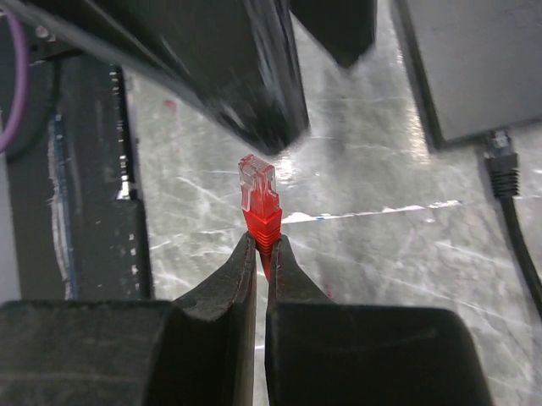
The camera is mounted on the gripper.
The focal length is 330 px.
From the camera's point of view, is the spot at (162, 295) or the spot at (389, 128) farther away? Answer: Of the spot at (389, 128) and the spot at (162, 295), the one sitting further away is the spot at (162, 295).
Out of the spot at (272, 252) and the spot at (438, 156), which is closer in? Answer: Of the spot at (272, 252) and the spot at (438, 156), the shallower in depth is the spot at (272, 252).
Guess how far the spot at (207, 294) is from the lens. Roughly is fine. Answer: The camera sees the spot at (207, 294) at a depth of 8 cm.
Let me know the depth of the spot at (255, 119). Roughly is fine. Answer: The depth at the spot at (255, 119) is 7 cm.
From this vantage point, how far off is the spot at (353, 343)? Roughly is fine. Answer: The camera is separated from the spot at (353, 343) by 3 cm.
